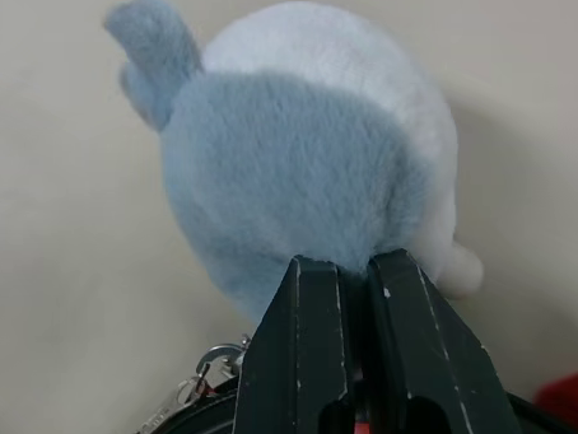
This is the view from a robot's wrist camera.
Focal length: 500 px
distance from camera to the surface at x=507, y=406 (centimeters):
6.2
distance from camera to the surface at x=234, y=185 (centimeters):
9.2
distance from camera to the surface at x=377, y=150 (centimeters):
8.6
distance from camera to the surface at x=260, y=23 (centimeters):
10.0
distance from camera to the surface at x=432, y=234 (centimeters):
9.1
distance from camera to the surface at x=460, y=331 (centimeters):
7.1
